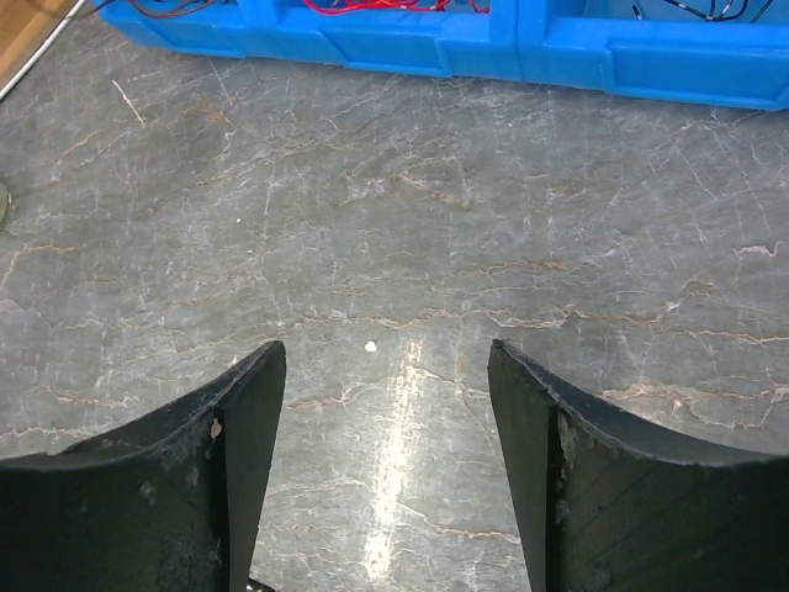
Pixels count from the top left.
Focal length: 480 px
is the blue bin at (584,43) on the gripper's right side
Answer:
Yes
What is the depth gap between the gripper fingertips and the blue bin, along the approach direction only? Reply in plain English.
Answer:
13.4 centimetres or so.
